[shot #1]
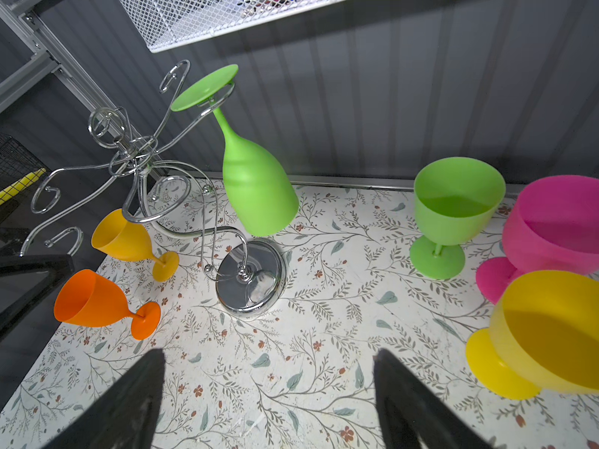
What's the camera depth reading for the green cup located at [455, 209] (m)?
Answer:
0.370
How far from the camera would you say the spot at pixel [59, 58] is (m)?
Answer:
0.516
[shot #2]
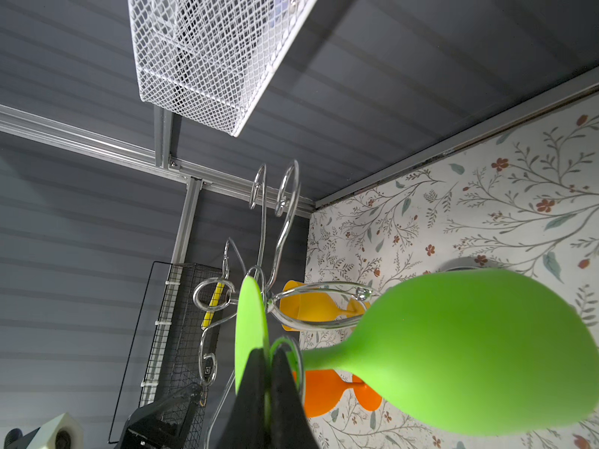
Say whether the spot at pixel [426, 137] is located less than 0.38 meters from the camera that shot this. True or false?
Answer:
false
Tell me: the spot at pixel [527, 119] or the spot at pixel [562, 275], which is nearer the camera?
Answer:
spot at pixel [562, 275]
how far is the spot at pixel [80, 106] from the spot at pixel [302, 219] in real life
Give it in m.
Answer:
0.636
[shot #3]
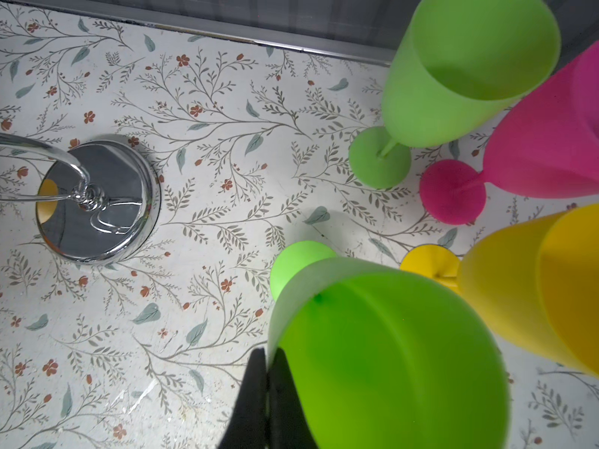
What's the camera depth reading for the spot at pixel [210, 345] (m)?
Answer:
0.274
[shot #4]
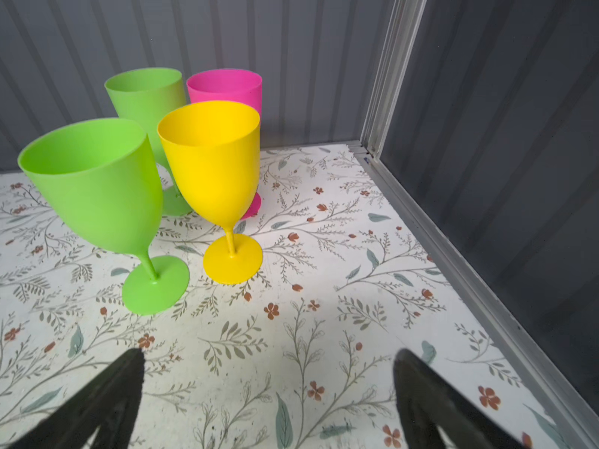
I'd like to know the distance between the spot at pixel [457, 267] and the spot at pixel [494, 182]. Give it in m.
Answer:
0.109
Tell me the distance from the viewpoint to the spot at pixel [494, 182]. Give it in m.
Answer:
0.345
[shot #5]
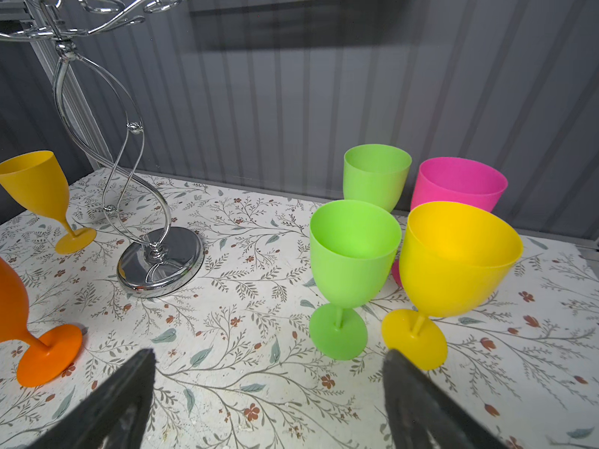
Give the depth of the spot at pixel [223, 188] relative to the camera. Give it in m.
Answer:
0.611
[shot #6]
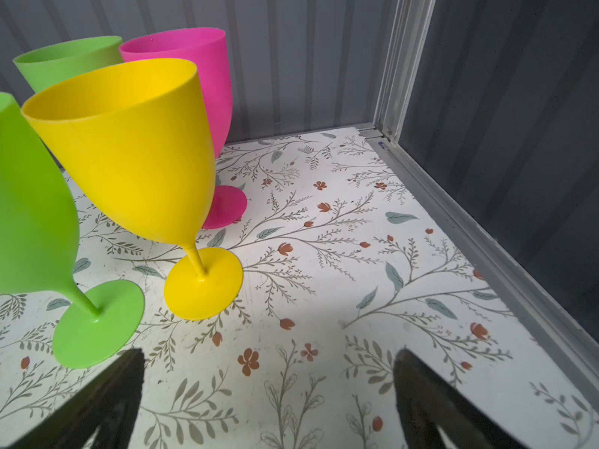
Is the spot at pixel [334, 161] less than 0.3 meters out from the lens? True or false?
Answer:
false
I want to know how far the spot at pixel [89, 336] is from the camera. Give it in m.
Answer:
0.193
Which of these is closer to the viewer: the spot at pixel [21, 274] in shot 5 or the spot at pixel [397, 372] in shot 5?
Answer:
spot at pixel [397, 372] in shot 5
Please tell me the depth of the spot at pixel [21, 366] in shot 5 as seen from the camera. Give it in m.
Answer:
0.283
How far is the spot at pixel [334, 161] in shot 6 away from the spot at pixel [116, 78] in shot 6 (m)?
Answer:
0.279
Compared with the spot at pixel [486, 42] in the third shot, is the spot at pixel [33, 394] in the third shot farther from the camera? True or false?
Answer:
true
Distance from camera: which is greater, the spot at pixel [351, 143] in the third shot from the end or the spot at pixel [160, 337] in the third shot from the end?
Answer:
spot at pixel [351, 143] in the third shot from the end
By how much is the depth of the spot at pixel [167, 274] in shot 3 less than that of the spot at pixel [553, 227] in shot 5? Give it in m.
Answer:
0.234
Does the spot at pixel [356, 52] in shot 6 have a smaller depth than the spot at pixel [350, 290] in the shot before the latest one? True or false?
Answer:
false
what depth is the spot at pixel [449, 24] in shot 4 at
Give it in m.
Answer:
0.378
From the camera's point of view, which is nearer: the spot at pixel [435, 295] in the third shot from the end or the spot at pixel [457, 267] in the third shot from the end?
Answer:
spot at pixel [435, 295] in the third shot from the end
